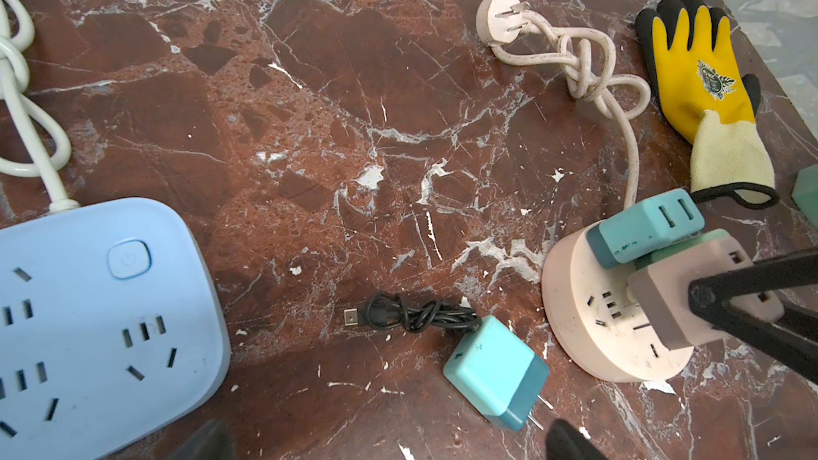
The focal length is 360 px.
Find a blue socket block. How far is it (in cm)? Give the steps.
Location: (663, 220)
Edge pixels: (634, 205), (654, 250)
Size in the image = √((654 − 634)² + (250 − 205)²) = 49 px
Real size ≈ 2.7 cm
Depth = focal length × real size / size in the image = 360 × 2.7 / 49 = 19.8 cm
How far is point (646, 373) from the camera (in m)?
0.215
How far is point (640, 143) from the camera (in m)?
0.332
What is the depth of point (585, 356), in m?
0.225
